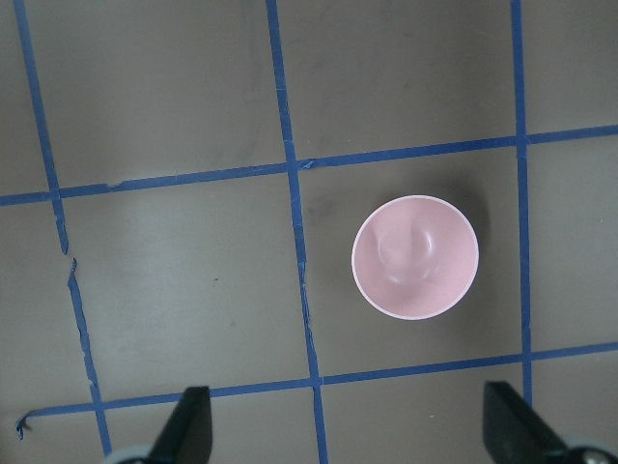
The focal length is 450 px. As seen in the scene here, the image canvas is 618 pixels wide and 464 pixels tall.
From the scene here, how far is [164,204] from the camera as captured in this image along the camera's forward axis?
459 millimetres

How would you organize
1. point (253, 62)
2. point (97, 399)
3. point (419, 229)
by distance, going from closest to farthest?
1. point (253, 62)
2. point (419, 229)
3. point (97, 399)

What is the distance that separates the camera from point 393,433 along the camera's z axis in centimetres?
50.9

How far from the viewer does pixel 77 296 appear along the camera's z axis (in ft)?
1.557

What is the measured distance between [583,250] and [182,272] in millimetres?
425

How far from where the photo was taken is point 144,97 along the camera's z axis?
44.0 centimetres

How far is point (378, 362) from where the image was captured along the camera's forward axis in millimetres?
494

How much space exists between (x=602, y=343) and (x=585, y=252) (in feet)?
0.353

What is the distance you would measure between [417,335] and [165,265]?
28.1cm

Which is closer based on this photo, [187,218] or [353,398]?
[187,218]

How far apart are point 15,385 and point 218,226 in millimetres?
290

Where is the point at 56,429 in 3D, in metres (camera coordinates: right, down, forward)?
(-0.285, 0.220, 0.502)

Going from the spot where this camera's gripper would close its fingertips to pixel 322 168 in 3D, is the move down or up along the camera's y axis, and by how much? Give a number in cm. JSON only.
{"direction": "up", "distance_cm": 12.4}

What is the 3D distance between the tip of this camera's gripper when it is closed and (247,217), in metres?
0.321

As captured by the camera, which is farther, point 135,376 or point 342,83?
point 135,376

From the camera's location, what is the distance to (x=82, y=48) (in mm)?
432

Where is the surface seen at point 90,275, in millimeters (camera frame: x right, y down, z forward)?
(-231, 45, 471)

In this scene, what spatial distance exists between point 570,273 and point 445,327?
0.144 metres

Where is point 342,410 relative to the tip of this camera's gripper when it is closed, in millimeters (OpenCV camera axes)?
(24, 140, 342)

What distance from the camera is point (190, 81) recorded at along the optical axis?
1.438 ft

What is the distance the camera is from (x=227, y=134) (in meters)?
0.448

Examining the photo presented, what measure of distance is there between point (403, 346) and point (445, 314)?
0.058m

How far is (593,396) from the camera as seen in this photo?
1.658 feet

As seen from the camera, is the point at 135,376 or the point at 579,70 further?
the point at 135,376

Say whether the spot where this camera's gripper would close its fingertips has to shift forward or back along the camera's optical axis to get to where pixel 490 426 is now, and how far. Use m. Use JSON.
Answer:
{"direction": "back", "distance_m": 0.020}

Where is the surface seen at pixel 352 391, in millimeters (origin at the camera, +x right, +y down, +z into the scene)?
(47, 176, 499)

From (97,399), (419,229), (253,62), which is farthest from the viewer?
(97,399)
